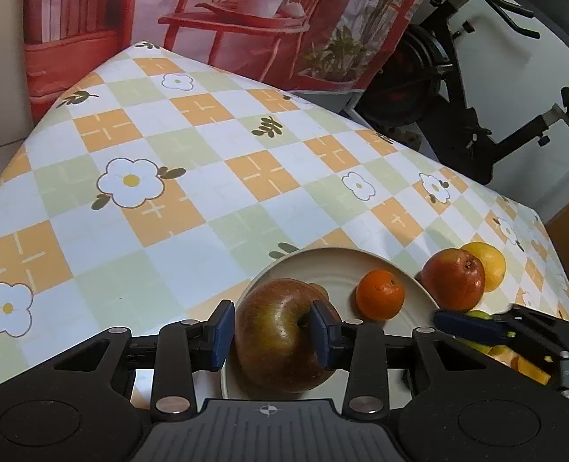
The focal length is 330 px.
Question: Would you say the spot at [474, 84] or the spot at [65, 246] is farther from the camera? Reply in plain English.
Answer: The spot at [474, 84], by depth.

Question: Estimate, in the real 3D scene, the distance from the spot at [487, 277] to the spot at [142, 95]. Reply in plain English.
Answer: Approximately 0.423 m.

Question: Estimate the distance between the camera and the spot at [487, 277]. Reply in plain English.
Answer: Close to 0.300 m.

Question: The spot at [379, 173] closer than the spot at [179, 338]? True or false?
Answer: false

Question: The spot at [142, 95] or the spot at [520, 293]: which one is nearer the camera? Reply in plain English.
Answer: Going with the spot at [142, 95].

